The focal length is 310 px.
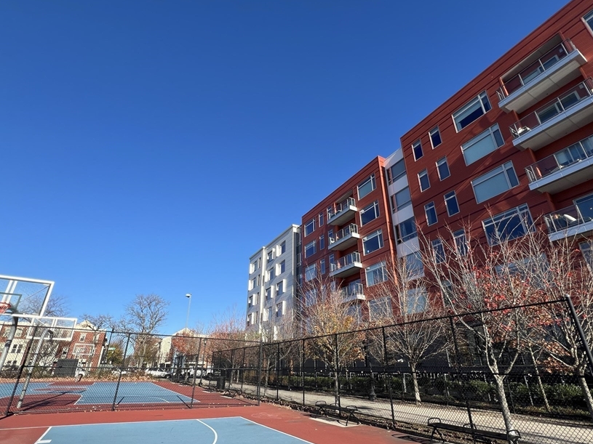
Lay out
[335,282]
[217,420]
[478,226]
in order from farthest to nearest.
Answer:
[335,282] > [478,226] > [217,420]

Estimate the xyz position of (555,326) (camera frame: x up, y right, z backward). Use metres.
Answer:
(-4.29, 10.50, -12.18)

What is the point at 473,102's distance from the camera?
78.3 feet

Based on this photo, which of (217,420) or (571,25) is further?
(571,25)

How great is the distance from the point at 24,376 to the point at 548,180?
47.2 meters

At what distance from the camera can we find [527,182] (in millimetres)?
18665

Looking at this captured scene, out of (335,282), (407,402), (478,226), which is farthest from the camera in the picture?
(335,282)

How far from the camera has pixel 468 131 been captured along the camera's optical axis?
77.1 feet

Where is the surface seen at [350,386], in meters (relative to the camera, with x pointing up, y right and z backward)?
(-11.12, 3.63, -19.98)

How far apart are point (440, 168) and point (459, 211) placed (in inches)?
178

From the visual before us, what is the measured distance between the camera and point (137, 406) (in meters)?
16.3

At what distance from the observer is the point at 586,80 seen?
17126mm

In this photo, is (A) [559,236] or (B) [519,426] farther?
(A) [559,236]

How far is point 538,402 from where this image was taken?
45.2 ft

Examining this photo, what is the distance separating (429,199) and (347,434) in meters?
19.3

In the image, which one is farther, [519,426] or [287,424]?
[287,424]

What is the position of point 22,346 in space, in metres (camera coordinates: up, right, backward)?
(-15.88, -34.42, -37.76)

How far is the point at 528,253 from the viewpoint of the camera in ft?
49.1

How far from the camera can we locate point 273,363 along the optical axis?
29.2 meters

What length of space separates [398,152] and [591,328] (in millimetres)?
22009

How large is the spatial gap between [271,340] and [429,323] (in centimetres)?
1717

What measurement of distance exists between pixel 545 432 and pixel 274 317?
110 feet

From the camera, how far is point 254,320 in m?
48.2
